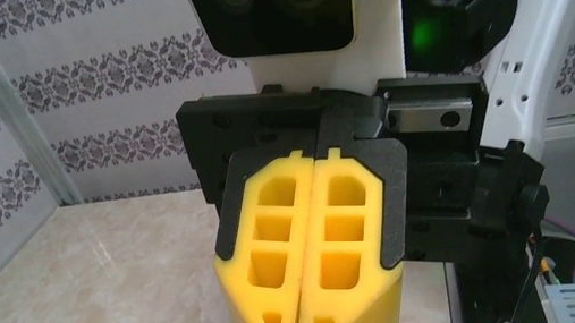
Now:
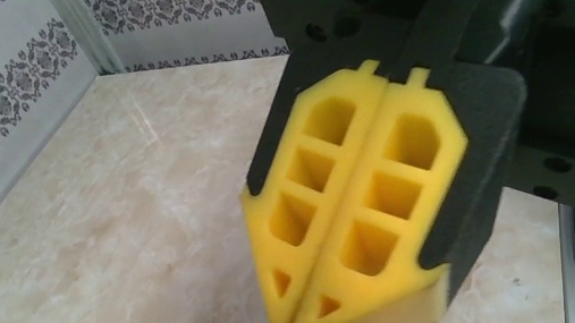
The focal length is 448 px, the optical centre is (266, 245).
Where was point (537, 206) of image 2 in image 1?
[430, 298]
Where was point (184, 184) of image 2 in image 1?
[132, 297]
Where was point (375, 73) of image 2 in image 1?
moved
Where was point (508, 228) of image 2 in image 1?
[410, 317]
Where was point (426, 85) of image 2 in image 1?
moved
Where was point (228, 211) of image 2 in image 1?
[172, 319]
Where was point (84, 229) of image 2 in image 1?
out of view
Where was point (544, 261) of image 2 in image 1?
out of view
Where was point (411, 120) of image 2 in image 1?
moved
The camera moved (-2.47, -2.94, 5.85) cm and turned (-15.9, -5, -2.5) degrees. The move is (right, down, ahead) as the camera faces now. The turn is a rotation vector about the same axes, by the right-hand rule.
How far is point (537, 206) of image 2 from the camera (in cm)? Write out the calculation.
Same point in image 1: (430, 298)
Lens distortion: small
With the camera's turn undone = (430, 298) rotated by (15.9, 5, 2.5) degrees = (477, 181)
Shift in x = 477 - 537 = -60 px
Pixels from centre = 477 - 266 = 211 px
Depth = (focal length * move right - pixels from centre * move ahead) / shift = (448 * (-2.47) - 211 * 5.85) / (-60) = (-1106.56 - 1234.35) / (-60) = -2340.91 / (-60) = 39.0 cm
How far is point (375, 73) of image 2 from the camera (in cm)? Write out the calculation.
Same point in image 1: it moved, so can't triangulate
Estimated depth ≈ 9.4 cm
